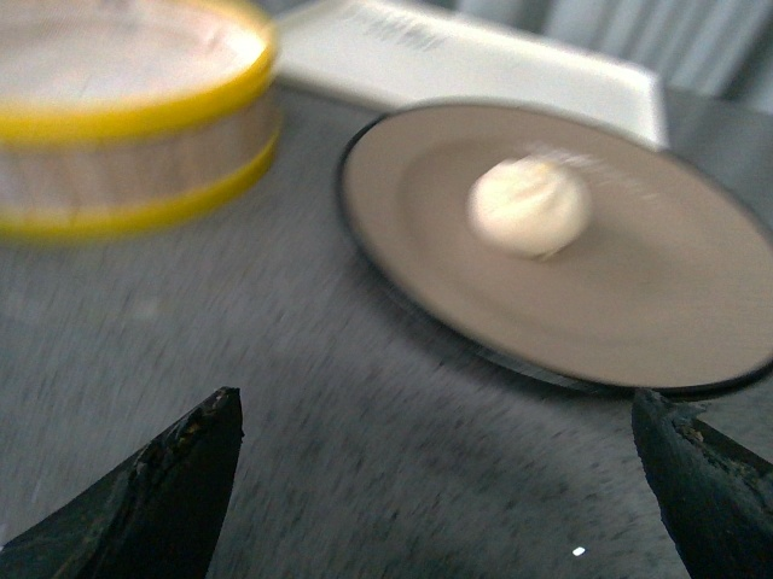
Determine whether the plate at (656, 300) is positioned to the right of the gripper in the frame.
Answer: yes
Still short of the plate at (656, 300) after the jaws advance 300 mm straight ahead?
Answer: no
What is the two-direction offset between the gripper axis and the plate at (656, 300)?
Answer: right: 120 mm and down: 47 mm
